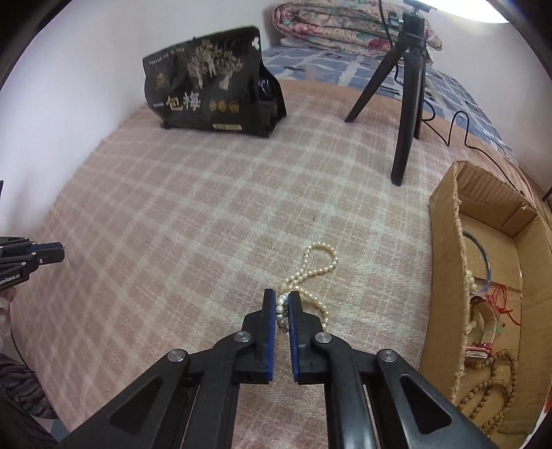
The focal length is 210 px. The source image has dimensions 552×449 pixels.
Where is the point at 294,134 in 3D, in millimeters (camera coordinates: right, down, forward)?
(22, -137, 252)

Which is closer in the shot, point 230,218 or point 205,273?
point 205,273

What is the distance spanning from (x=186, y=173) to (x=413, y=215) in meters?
0.26

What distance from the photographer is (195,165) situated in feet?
0.77

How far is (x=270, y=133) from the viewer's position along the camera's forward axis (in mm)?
256

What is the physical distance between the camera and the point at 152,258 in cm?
17.8

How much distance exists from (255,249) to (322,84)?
38.3cm

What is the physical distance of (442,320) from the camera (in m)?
0.10

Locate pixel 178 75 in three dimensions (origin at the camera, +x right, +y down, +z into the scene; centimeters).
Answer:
(-14.5, -23.9, 21.3)

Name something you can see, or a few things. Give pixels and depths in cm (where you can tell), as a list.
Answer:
- plaid blanket (173, 225): 19.5 cm
- wooden bead string (496, 383)
- cardboard box (444, 248): 12.5 cm

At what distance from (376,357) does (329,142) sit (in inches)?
9.47

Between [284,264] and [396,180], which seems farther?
[396,180]

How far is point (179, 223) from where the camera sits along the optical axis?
195 mm

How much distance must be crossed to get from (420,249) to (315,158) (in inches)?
5.80

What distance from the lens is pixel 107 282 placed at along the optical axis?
0.17m

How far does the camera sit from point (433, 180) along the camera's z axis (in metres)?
0.20

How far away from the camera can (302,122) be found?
0.27 meters

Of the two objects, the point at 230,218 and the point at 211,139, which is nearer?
the point at 230,218
